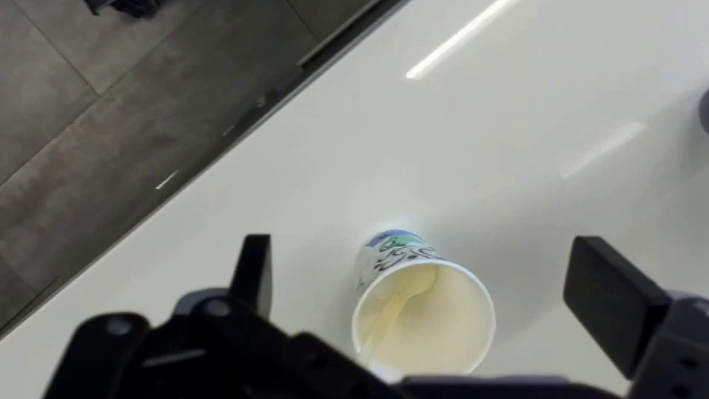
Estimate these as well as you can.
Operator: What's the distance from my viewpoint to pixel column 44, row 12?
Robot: ~1.119 metres.
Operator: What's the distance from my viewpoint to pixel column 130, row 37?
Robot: ~1.149 metres.
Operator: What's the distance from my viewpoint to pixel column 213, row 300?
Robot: ~0.114 metres.
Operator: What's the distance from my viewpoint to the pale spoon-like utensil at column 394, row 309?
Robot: ~0.416 metres.
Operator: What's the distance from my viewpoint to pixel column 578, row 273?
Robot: ~0.159 metres.
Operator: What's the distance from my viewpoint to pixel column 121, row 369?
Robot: ~0.092 metres.
